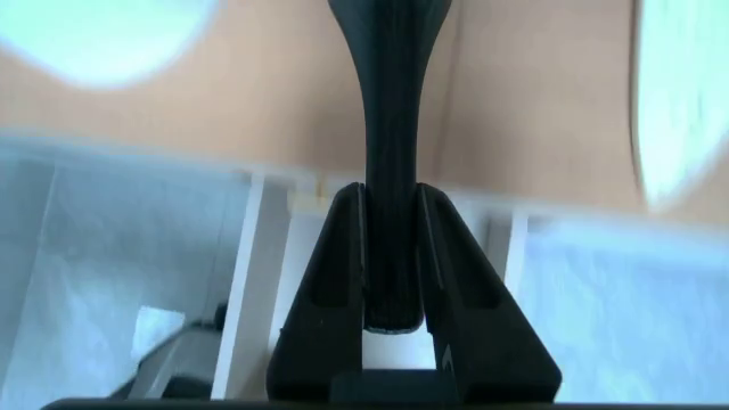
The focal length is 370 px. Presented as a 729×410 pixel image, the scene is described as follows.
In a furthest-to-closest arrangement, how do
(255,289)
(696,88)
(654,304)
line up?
1. (654,304)
2. (255,289)
3. (696,88)

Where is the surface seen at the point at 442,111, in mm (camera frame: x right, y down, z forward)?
(46, -53, 211)

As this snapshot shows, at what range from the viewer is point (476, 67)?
210 mm

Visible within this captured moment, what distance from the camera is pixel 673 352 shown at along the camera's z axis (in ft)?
2.880

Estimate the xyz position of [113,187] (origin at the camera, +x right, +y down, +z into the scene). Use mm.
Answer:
(-732, -51, 1088)

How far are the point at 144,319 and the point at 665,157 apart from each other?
48.35 inches

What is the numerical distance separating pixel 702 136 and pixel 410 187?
0.184m

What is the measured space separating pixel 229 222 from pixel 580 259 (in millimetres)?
924

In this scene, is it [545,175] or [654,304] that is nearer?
[545,175]

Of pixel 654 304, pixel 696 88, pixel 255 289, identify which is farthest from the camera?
pixel 654 304

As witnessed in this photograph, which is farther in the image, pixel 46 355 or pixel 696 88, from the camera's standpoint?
pixel 46 355

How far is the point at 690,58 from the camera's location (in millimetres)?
188

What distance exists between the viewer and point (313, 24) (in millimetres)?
225

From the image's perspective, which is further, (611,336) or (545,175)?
(611,336)

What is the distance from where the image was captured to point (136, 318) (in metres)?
1.080

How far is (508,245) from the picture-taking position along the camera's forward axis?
1.495 ft

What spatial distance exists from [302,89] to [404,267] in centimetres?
14.9

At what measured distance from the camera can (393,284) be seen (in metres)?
0.112

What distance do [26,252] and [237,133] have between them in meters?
1.248

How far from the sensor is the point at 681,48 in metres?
0.189

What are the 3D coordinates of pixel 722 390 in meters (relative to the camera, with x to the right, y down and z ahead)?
(0.845, 0.434, 0.861)

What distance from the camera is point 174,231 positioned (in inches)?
41.93
